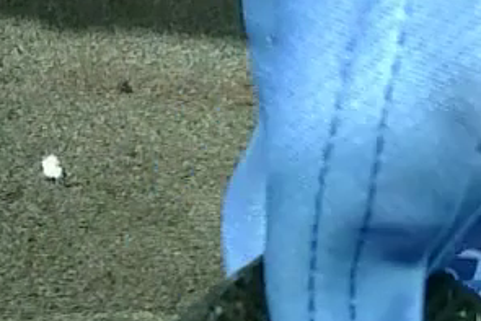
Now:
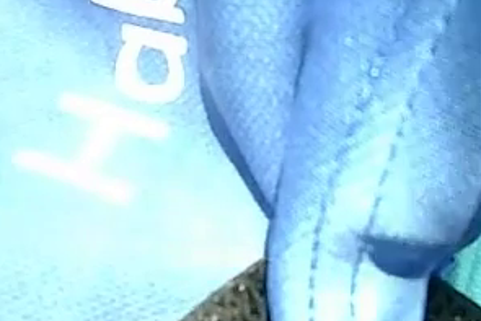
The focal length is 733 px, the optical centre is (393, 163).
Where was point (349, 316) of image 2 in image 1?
moved
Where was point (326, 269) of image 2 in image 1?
moved
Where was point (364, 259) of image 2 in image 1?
moved
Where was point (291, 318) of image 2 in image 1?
moved
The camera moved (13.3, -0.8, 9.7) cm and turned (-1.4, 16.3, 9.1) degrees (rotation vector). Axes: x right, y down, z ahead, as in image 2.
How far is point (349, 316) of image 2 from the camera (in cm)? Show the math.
In image 1: it moved, so can't triangulate
Depth ≈ 11.2 cm
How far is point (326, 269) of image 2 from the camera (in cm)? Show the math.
In image 1: it moved, so can't triangulate
Depth ≈ 11.2 cm
